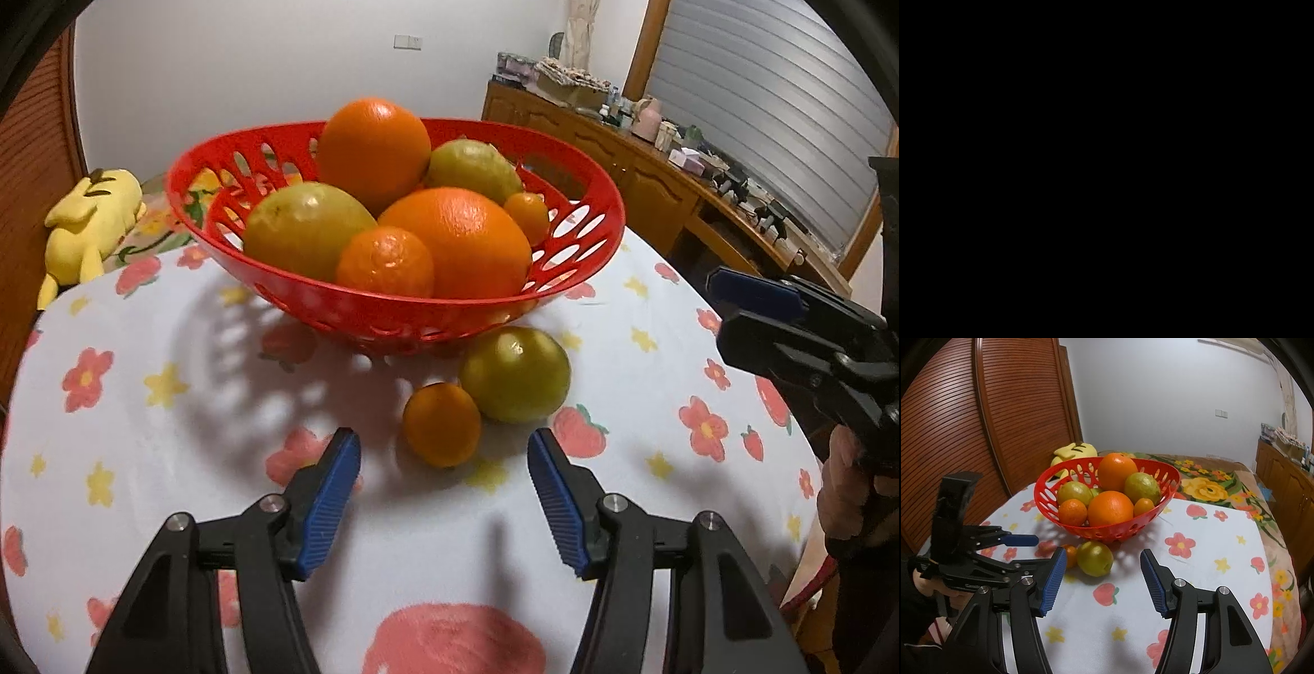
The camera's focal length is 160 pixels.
Tell me if pixel (1222, 467) is nearer to the camera than 60 centimeters.
=> No.
Let me know the depth of pixel (1167, 391). Report lengths in centimetres. Number only.
=> 136.2
Which is farther from the spot the photo was taken from, pixel (1189, 434) or pixel (1152, 539)?
=> pixel (1189, 434)
How far away does pixel (1001, 419) sit from the point where this was shot (centimetres)? Number only.
=> 62.8
Determine the distance from pixel (1001, 419) to pixel (1222, 467). Report lengths in centimetres. Number only.
=> 154.1
